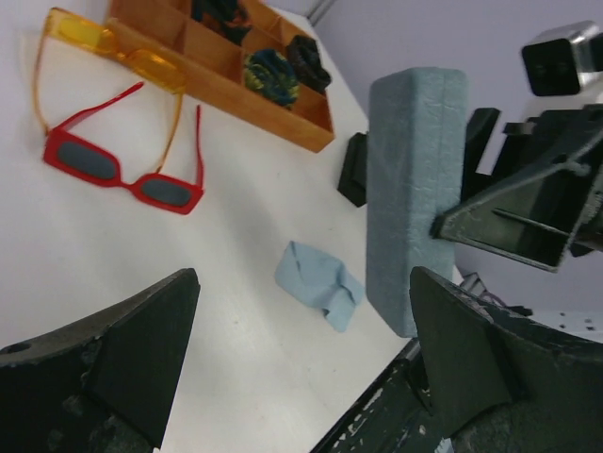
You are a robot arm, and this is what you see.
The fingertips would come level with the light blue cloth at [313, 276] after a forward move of 180 millimetres.
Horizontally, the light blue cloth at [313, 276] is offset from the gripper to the right.
